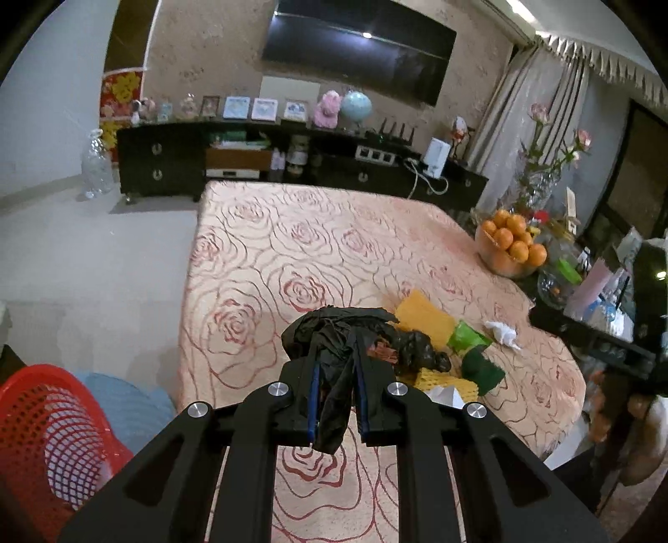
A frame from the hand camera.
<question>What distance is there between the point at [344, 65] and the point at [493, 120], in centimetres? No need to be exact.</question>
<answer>Best guess: 130 cm.</answer>
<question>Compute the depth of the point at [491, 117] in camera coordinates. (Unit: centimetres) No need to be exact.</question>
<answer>Maybe 154 cm.</answer>
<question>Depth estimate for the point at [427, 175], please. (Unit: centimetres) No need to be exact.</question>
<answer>Somewhere near 143 cm.</answer>
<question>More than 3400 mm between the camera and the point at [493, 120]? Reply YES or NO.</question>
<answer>NO</answer>
